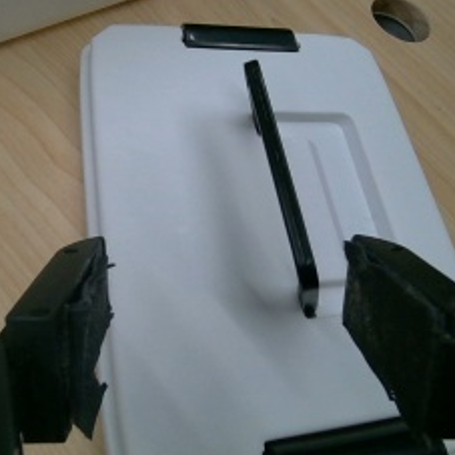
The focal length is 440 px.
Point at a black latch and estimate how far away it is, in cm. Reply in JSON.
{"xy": [239, 35], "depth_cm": 24.7}
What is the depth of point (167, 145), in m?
0.207
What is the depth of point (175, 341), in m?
0.172
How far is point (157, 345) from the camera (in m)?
0.169
